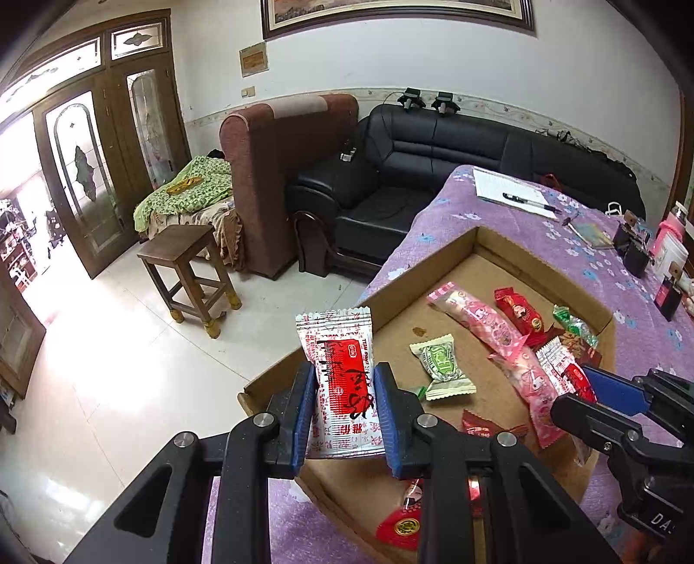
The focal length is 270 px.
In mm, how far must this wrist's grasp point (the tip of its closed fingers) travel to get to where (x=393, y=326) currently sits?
99

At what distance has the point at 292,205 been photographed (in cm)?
127.2

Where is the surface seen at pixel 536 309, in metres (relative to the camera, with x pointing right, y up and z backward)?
(0.206, -0.010, -0.230)

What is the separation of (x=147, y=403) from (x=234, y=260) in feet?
2.93

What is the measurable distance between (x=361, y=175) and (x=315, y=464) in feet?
4.50

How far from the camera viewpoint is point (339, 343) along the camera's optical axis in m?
0.12

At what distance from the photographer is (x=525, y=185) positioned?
1.655 ft

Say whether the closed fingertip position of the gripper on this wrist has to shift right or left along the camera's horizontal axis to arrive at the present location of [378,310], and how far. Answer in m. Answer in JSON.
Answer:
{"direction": "right", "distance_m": 0.028}

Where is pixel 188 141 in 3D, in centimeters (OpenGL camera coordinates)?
(-179.9, 183.6, -230.1)

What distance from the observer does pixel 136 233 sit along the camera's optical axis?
2081mm

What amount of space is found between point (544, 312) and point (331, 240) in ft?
3.73

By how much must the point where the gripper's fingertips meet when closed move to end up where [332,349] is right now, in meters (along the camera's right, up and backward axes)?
(-0.005, 0.011, 0.008)

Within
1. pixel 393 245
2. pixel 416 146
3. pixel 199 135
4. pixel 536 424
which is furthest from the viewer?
pixel 199 135

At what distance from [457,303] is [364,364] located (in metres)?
0.13

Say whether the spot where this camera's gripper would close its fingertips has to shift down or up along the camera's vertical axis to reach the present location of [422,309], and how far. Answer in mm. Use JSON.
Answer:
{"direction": "up", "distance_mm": 26}

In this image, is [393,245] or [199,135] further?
[199,135]

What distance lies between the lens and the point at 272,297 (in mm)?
1385

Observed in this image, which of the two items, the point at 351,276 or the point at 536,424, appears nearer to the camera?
the point at 536,424

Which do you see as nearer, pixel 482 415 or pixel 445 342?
pixel 482 415

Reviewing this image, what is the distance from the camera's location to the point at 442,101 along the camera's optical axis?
3.688 feet

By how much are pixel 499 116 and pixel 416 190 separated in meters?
0.76

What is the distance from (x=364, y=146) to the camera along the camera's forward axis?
138.7 centimetres

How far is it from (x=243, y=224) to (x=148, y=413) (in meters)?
1.05

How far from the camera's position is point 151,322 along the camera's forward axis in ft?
4.25

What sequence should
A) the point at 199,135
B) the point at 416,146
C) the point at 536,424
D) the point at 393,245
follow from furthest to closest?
1. the point at 199,135
2. the point at 416,146
3. the point at 393,245
4. the point at 536,424

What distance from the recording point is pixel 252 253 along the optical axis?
137.9 centimetres

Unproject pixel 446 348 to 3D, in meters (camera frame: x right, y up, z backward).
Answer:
(0.075, -0.036, -0.182)
